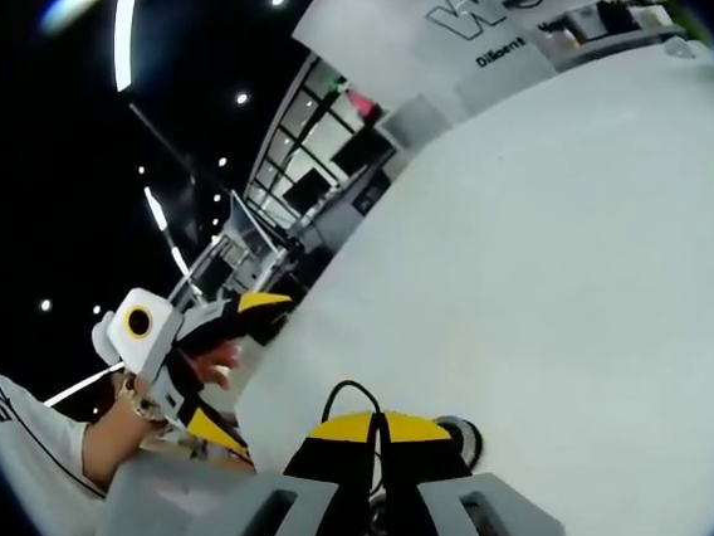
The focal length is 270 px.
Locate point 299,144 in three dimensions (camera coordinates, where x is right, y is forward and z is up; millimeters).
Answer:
(-920, 3792, 1941)

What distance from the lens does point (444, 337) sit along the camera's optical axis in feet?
0.705

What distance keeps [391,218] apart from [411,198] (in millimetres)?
68

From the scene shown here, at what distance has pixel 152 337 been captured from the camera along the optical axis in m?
0.177

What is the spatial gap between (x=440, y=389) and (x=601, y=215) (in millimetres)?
203

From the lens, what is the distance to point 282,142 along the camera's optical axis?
3914 mm

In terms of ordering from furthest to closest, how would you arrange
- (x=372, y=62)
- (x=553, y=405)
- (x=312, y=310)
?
(x=372, y=62) → (x=312, y=310) → (x=553, y=405)

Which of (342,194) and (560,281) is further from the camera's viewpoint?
(342,194)

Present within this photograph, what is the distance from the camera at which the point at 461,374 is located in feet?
0.566

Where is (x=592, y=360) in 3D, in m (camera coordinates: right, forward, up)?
(0.133, 0.100, -0.051)

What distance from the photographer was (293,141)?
3.794 metres

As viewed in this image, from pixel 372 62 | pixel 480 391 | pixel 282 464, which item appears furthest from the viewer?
pixel 372 62

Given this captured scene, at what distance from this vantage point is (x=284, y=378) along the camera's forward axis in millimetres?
408

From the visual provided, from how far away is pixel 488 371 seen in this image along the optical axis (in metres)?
0.157

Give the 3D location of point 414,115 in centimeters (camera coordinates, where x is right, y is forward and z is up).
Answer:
(35.0, 149.1, 99.5)

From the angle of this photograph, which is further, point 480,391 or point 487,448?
point 480,391

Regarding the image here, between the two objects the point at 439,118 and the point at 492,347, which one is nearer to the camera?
the point at 492,347

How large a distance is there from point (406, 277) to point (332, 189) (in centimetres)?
268.5

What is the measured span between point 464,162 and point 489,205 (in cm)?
25.4

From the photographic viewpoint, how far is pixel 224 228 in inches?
204.35

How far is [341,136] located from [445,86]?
1.905 m

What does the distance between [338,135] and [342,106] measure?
17.99 inches

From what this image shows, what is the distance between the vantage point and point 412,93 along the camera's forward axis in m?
1.944
